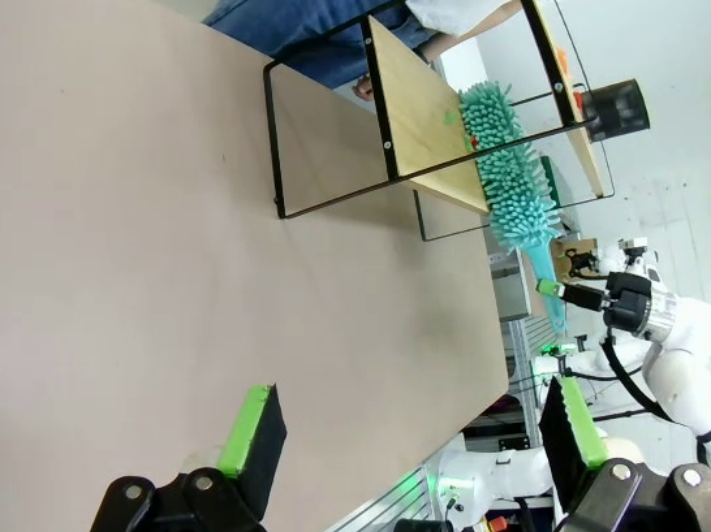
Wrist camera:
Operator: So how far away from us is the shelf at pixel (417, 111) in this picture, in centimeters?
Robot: 53.3
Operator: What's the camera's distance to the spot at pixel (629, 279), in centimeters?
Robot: 65.0
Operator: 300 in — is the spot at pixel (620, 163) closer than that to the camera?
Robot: Yes.
